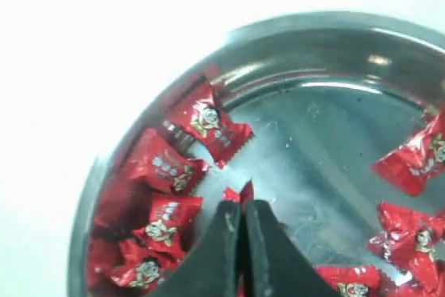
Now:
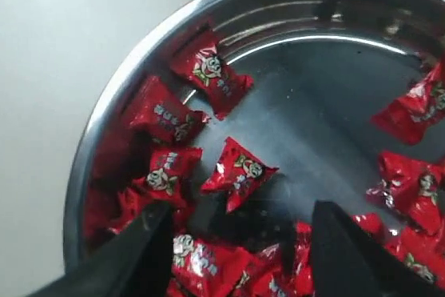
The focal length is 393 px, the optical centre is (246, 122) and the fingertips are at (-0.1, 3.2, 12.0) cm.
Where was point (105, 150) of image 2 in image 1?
[108, 200]
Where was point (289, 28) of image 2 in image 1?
[288, 75]
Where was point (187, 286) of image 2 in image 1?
out of view
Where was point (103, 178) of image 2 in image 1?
[106, 227]
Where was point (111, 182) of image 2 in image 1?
[113, 231]
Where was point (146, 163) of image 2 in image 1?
[145, 214]
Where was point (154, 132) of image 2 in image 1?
[153, 183]
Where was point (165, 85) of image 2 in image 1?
[163, 137]
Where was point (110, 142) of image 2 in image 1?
[112, 192]
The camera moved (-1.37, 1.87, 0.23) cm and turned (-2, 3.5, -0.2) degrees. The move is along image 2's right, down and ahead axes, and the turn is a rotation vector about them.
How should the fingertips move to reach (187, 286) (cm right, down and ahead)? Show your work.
Same point in image 1: out of view, so can't triangulate
Depth by eye ≈ 17.9 cm
Right of the camera = (x - centre x) · depth / focal length = (187 - 246) · 17.9 / 393 = -2.7 cm
Down from the camera = (y - centre y) · depth / focal length = (286 - 122) · 17.9 / 393 = 7.5 cm
From the fingertips = (right, down, depth) - fingertips = (-2.7, 7.5, 17.9) - (-0.1, 3.2, 12.0) = (-2.6, 4.3, 5.9) cm
Would the fingertips close on that exact spot? no
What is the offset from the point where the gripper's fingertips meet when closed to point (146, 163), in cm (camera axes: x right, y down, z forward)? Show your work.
Same point in image 1: (145, 214)
Lens distortion: small
With the camera's turn undone = (145, 214) rotated by (2, -3.5, 0.2) degrees = (120, 201)
Disparity in y = 201 - 163 = 38 px
Pixels from centre = 201 - 122 = 79 px
Depth = (focal length · move down - pixels from centre · move ahead) / disparity = (393 · 1.87 - 79 · 0.23) / 38 = (734.91 - 18.17) / 38 = 716.74 / 38 = 18.9 cm
Right of the camera = (x - centre x) · depth / focal length = (146 - 246) · 18.9 / 393 = -4.8 cm
Down from the camera = (y - centre y) · depth / focal length = (163 - 122) · 18.9 / 393 = 2.0 cm
From the fingertips = (right, down, depth) - fingertips = (-4.8, 2.0, 18.9) - (-0.1, 3.2, 12.0) = (-4.7, -1.2, 6.9) cm
Would the fingertips close on that exact spot? no
